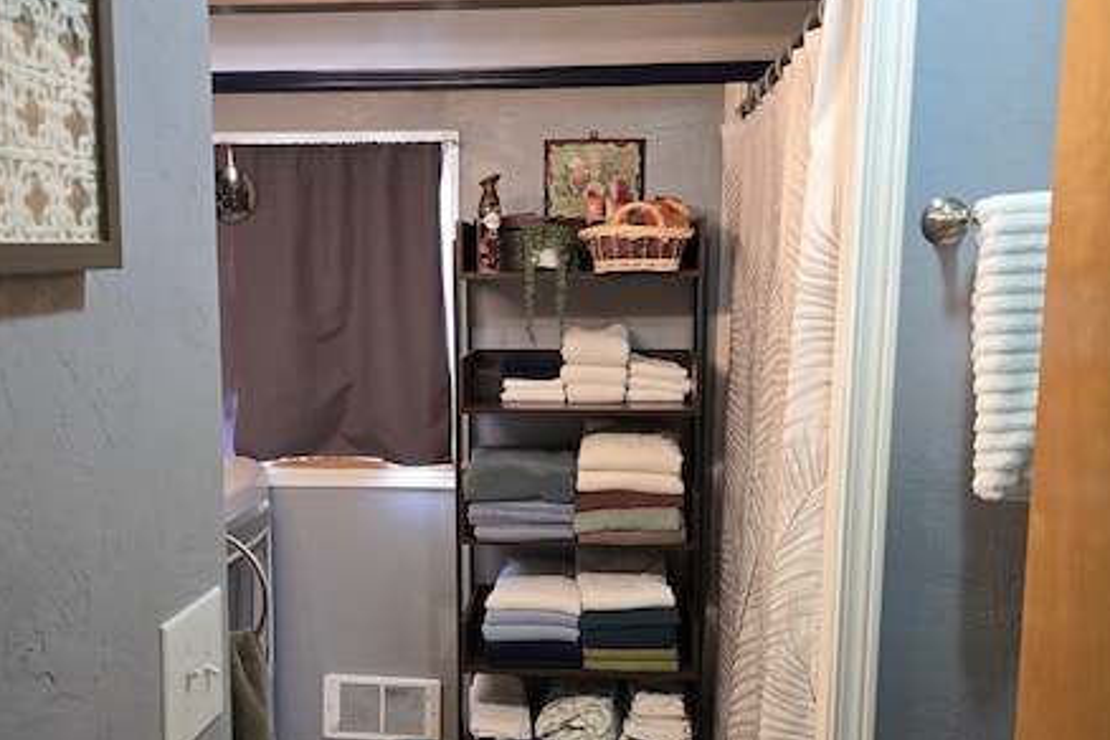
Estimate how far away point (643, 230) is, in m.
2.869
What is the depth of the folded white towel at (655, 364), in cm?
301.6
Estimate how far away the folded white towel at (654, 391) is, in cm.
300.2
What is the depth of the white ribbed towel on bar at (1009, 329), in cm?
127.7
